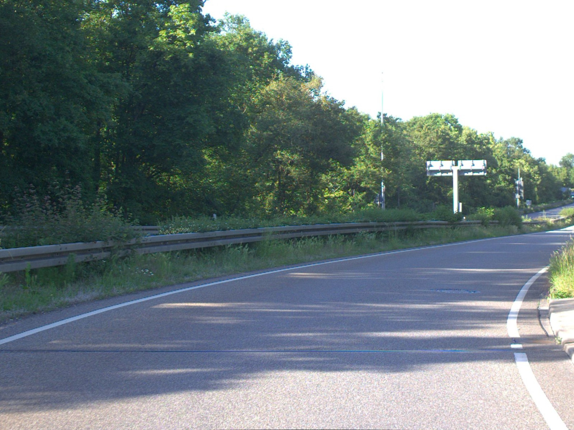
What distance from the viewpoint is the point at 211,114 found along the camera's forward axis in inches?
1927

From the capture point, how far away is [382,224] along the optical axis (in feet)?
137

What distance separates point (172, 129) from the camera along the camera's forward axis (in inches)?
1950

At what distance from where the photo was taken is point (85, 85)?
131 feet

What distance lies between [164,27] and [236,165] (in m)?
14.0

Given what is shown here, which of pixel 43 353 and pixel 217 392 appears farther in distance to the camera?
pixel 43 353

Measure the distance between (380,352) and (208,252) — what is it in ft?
41.4

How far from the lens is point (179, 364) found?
433 inches

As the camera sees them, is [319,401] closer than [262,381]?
Yes

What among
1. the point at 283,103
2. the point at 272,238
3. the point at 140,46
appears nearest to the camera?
the point at 272,238

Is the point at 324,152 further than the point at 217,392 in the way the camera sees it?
Yes

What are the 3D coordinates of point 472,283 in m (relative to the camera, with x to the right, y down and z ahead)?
(3.47, 1.29, 22.97)

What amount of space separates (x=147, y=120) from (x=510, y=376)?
39.8 m

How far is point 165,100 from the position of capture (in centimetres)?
4913

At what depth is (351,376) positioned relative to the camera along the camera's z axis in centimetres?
1062

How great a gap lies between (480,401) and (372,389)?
0.94 m

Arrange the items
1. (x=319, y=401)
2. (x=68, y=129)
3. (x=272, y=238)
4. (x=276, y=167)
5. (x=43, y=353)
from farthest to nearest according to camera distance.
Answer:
(x=276, y=167), (x=68, y=129), (x=272, y=238), (x=43, y=353), (x=319, y=401)

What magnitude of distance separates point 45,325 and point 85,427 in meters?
5.70

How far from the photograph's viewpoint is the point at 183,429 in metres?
7.95

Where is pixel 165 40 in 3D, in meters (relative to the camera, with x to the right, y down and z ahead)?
(-4.56, -6.55, 46.36)

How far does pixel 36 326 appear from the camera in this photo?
13.5 metres

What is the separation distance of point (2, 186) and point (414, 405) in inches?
1261

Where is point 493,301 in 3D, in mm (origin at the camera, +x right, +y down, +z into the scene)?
(3294, 1373, 19550)
